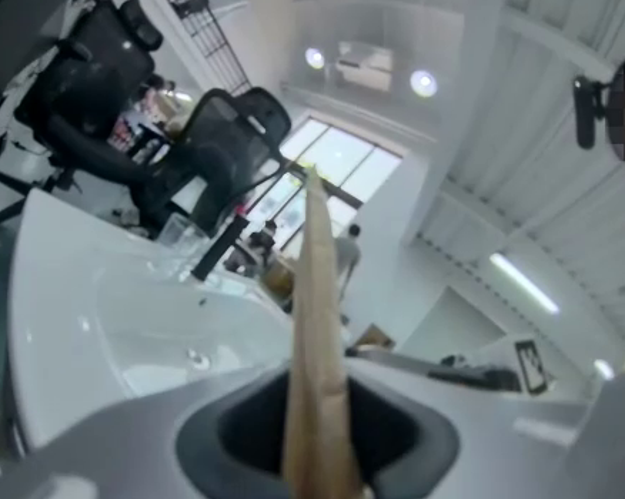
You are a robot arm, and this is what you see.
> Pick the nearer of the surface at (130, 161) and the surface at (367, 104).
surface at (130, 161)
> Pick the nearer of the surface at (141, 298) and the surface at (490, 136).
surface at (141, 298)
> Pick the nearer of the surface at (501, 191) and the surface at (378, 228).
surface at (501, 191)
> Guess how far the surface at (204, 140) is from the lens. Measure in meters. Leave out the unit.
0.85
